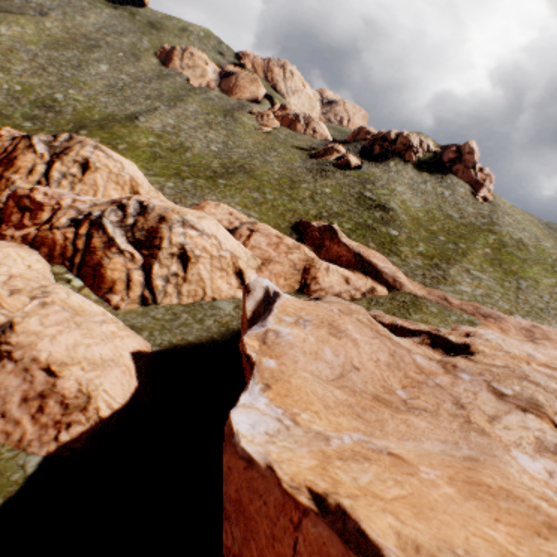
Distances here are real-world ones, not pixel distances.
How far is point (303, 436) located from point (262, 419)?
53.1 inches

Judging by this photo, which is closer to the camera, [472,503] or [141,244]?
[472,503]

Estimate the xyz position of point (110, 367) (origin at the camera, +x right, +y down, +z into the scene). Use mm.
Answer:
(-8343, 4461, 26417)

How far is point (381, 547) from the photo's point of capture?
31.2ft

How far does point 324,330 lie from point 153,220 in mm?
19562

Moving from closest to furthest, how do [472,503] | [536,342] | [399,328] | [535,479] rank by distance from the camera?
[472,503], [535,479], [399,328], [536,342]

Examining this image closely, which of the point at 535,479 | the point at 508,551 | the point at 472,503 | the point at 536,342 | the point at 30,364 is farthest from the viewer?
the point at 536,342

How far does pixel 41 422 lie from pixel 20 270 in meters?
13.3

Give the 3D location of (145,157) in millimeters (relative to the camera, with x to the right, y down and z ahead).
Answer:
(-17131, -16205, 66197)

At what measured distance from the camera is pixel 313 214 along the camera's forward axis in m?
59.2

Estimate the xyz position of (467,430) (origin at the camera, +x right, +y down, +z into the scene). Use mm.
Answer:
(7409, 5891, 18115)

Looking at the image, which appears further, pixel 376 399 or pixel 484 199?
pixel 484 199

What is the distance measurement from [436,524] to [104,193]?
42.9 m

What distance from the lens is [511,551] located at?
33.3ft

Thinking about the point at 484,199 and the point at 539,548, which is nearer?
the point at 539,548

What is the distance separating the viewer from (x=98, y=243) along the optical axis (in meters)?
36.1

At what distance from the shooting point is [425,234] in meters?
57.9

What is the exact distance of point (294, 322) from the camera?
2405 centimetres

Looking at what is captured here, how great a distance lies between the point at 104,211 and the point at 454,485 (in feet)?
106

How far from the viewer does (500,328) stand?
126 ft

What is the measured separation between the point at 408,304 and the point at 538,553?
97.8ft

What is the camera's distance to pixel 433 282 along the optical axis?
45.4m

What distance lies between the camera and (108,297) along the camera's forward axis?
35.1 meters
